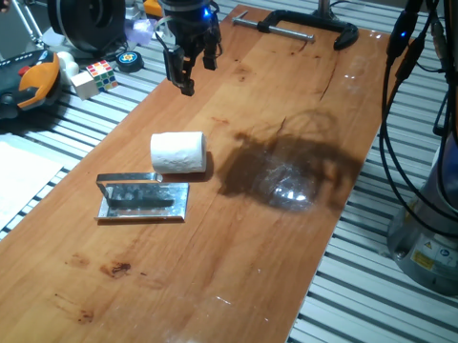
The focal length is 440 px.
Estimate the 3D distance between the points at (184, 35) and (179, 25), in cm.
1.9
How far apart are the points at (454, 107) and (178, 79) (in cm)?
44.2
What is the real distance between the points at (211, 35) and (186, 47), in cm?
11.2
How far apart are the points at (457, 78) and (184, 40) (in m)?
0.434
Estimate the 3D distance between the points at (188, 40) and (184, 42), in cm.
0.9
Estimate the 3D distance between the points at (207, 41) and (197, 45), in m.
0.034
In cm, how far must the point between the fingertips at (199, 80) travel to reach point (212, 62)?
4.4
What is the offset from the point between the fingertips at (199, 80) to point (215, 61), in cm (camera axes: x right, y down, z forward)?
2.9, -3.8, 0.6
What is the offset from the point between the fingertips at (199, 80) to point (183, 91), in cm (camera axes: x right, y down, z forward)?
-2.5, 2.9, -3.8
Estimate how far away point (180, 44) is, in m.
0.740
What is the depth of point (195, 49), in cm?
75.3
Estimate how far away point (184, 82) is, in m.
0.777
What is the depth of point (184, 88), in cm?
78.8
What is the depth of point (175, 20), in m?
0.707
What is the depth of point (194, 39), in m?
0.753
